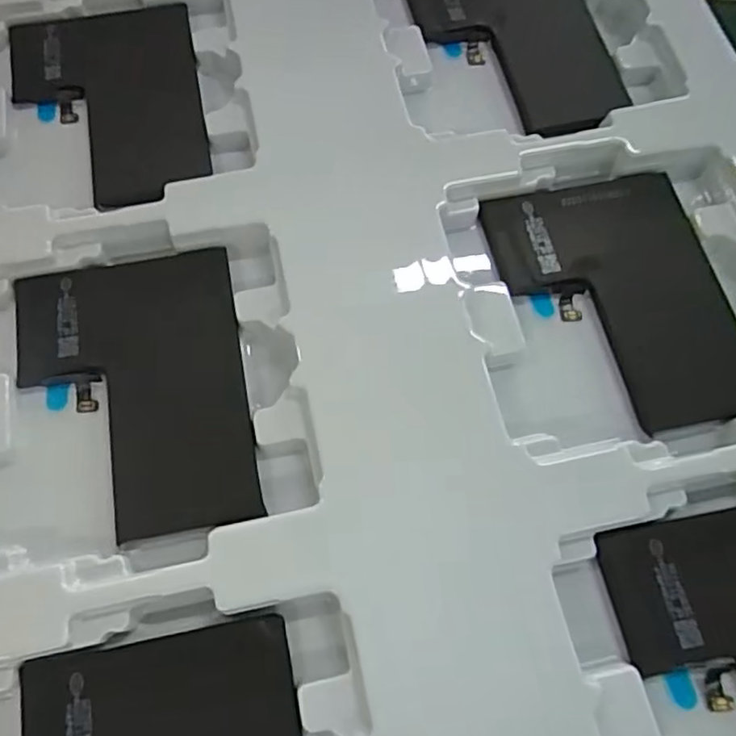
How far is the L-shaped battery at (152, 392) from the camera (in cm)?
17.0
